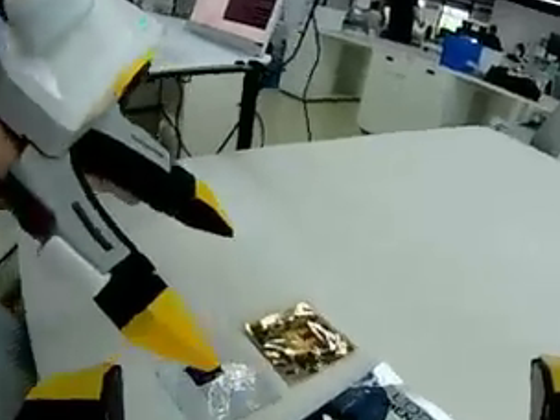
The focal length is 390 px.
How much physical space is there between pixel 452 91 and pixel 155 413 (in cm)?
271.3

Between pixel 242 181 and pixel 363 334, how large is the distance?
285mm

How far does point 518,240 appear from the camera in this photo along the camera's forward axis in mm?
469

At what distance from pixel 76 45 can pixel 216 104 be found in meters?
1.983

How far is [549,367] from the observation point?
0.082 meters

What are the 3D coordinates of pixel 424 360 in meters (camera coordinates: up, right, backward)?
(-0.123, 0.113, -0.282)

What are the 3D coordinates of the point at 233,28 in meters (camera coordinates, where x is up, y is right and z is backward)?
(0.335, -0.094, -0.667)

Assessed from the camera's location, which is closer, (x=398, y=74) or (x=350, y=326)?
(x=350, y=326)

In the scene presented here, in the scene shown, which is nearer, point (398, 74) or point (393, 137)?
point (393, 137)

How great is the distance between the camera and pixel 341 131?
3.109 meters

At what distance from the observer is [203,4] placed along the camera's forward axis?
30.02 inches

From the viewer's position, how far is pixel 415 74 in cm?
256.3

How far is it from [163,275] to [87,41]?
0.788ft

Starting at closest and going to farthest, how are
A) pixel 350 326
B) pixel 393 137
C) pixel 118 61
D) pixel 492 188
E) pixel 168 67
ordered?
pixel 118 61, pixel 350 326, pixel 168 67, pixel 492 188, pixel 393 137

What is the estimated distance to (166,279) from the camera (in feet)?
1.106

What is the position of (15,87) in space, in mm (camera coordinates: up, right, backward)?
(50, -114, -132)

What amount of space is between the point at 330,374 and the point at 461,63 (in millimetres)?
2812

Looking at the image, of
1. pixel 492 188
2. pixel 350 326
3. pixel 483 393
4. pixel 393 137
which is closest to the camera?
pixel 483 393

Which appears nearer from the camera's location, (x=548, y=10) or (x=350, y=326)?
(x=350, y=326)

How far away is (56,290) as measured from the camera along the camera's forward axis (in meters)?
0.300

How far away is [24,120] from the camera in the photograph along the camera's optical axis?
5.55 inches

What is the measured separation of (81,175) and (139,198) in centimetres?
5.3

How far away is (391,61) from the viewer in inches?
107.06
